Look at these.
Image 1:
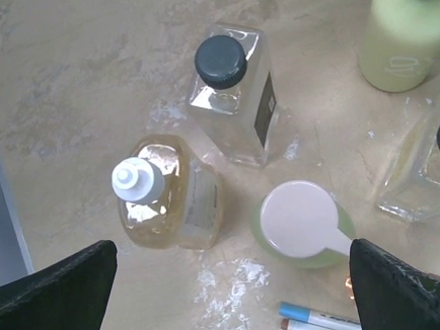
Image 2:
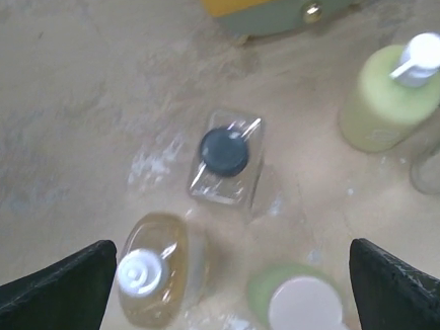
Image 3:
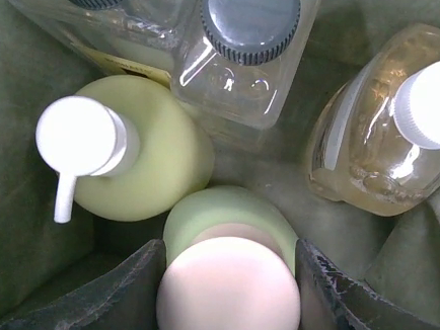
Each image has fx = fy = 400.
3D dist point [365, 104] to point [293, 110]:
6 inches
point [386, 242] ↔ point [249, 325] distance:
7 inches
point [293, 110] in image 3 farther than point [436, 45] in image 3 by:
6 inches
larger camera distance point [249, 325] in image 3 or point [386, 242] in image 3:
point [386, 242] in image 3
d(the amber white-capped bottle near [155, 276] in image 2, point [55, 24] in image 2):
16 inches
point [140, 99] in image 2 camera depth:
19 inches
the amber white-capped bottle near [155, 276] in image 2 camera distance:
10 inches
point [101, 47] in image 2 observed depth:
20 inches
